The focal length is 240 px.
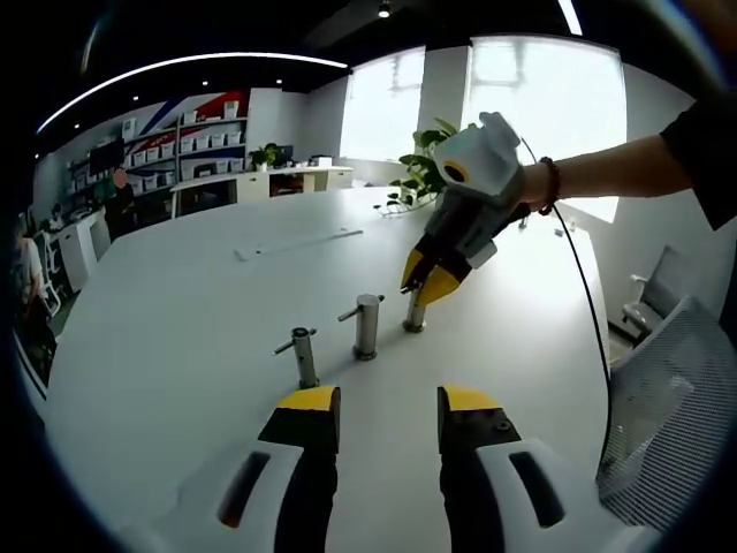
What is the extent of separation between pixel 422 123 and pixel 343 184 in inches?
53.84

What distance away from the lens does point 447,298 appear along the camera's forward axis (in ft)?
1.14

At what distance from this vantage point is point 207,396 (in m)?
0.16

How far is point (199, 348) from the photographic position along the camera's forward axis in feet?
0.67

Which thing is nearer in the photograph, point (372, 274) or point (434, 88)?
point (372, 274)

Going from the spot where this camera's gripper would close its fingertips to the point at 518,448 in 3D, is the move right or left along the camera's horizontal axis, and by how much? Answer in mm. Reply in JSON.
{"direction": "right", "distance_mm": 38}

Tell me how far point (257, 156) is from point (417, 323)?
11.134ft

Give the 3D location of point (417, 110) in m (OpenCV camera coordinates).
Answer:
(0.447, -2.298, 2.677)

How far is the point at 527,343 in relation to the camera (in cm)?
26.7

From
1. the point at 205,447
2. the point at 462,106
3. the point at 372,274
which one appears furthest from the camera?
the point at 462,106

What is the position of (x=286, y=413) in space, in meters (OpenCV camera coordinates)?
(-0.037, 0.050, 0.077)

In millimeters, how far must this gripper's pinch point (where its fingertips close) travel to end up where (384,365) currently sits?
113

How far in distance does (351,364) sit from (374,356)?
0.081 ft

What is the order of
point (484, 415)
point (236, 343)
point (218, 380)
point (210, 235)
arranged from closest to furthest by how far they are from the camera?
1. point (484, 415)
2. point (218, 380)
3. point (236, 343)
4. point (210, 235)

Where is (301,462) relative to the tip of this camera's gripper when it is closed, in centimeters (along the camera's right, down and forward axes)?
(-2.7, -0.7, -6.4)

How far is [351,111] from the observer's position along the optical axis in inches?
139.10

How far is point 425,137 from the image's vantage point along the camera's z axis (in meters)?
0.74

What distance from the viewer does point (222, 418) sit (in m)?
0.14

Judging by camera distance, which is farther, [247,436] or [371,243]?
[371,243]

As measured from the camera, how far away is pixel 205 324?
237 millimetres

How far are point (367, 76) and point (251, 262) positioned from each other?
4342 mm

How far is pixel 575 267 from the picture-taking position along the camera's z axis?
559 mm

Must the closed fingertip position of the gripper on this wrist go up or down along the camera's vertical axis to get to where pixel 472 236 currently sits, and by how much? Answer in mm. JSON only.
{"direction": "up", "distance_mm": 101}

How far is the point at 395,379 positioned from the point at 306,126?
5.80 metres

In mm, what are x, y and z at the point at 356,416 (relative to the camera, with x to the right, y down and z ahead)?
(-22, 109, 174)

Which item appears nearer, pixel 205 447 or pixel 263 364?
pixel 205 447

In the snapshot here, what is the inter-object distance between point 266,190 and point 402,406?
9.452ft
